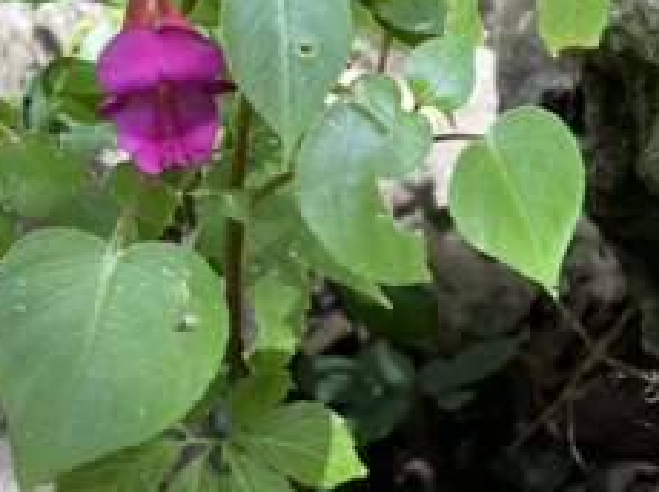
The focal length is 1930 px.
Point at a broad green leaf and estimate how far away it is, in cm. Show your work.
Location: (98, 344)
Edges: (10, 430), (193, 253)
Apparent span = √((193 - 10)² + (430 - 253)²) = 255 px
Real span ≈ 6.6 cm
Depth = focal length × real span / apparent span = 1930 × 6.6 / 255 = 50.0 cm
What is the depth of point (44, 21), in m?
0.862
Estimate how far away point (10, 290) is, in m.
0.511
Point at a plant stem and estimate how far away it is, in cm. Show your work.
Location: (236, 241)
Edges: (233, 373), (242, 98)
Apparent span = √((242 - 233)² + (373 - 98)²) = 275 px
Real span ≈ 8.5 cm
Depth = focal length × real span / apparent span = 1930 × 8.5 / 275 = 59.7 cm
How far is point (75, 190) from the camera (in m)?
0.584
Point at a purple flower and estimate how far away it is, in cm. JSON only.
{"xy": [161, 84], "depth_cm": 53.3}
